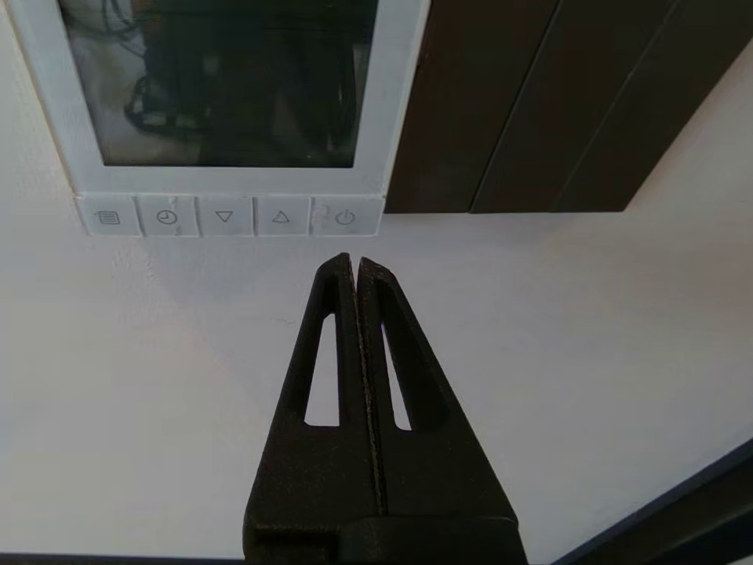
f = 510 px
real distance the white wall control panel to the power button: 3.8 cm.
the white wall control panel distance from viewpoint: 11.8 cm.
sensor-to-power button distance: 14.6 cm.
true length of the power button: 2.0 cm.
